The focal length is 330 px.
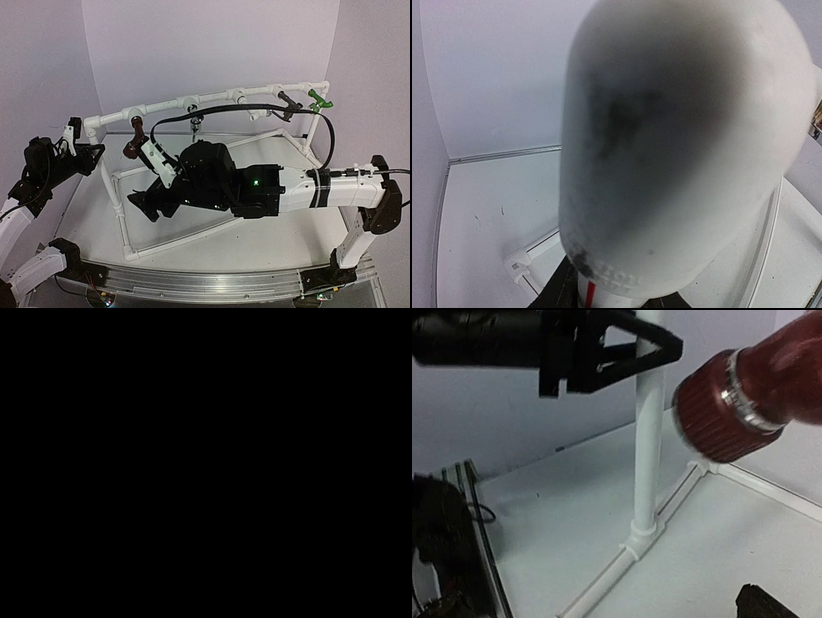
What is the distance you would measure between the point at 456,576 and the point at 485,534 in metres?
0.092

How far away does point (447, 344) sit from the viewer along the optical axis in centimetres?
20.0

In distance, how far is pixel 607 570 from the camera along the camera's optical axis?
40.5cm

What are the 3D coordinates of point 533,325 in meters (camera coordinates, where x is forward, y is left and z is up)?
(0.202, 0.056, 0.093)

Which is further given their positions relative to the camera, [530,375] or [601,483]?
[601,483]

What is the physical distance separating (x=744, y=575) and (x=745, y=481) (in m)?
0.163

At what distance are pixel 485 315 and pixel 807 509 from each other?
0.509 m

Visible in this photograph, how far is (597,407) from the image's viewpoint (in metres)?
0.609

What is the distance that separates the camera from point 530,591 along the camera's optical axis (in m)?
0.411

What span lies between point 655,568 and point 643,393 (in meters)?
0.258

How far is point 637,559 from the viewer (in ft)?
1.390

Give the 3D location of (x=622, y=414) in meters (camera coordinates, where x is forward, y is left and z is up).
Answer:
(0.648, -0.012, 0.098)

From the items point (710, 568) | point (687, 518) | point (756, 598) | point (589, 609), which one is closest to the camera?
point (756, 598)

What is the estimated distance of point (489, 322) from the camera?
0.649 feet

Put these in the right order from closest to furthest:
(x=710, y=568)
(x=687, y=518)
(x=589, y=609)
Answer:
(x=589, y=609) < (x=710, y=568) < (x=687, y=518)

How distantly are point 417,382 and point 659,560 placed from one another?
44.1cm

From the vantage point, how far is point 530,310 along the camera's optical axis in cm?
20.0

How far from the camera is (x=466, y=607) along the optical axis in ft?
0.287

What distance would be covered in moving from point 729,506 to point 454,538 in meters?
0.398

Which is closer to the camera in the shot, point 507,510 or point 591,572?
point 591,572

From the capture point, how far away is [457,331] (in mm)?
196

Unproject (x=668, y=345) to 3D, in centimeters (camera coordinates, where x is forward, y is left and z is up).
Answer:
(22.6, -3.9, 8.6)

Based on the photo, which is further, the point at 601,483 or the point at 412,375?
the point at 601,483
